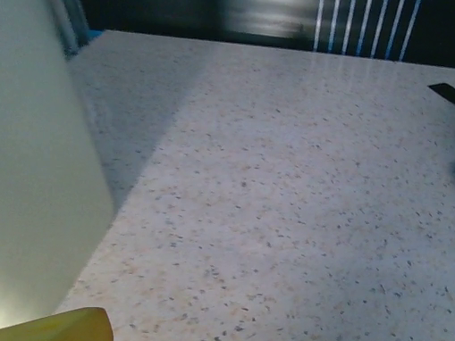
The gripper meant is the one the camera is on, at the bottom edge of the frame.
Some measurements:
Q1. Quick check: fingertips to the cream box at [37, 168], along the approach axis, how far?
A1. 8.0 centimetres

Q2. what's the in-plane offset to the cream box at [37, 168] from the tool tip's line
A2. 11.4 centimetres left / 1.5 centimetres up

